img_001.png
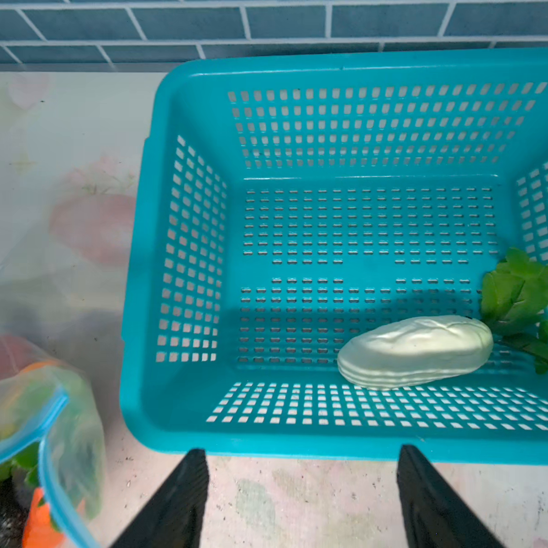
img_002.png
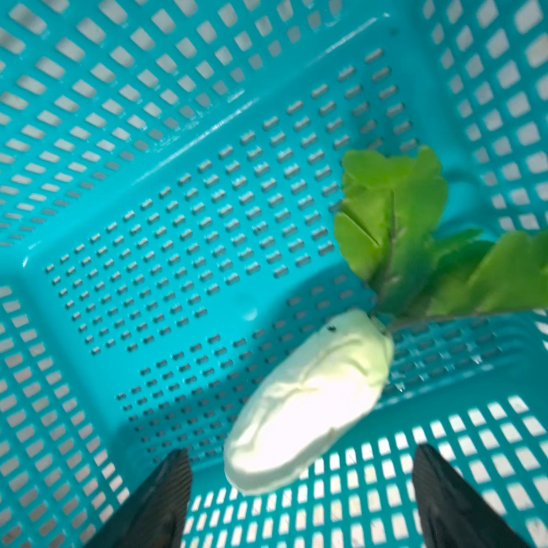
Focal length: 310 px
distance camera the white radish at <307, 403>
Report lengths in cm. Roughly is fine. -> 15 centimetres.
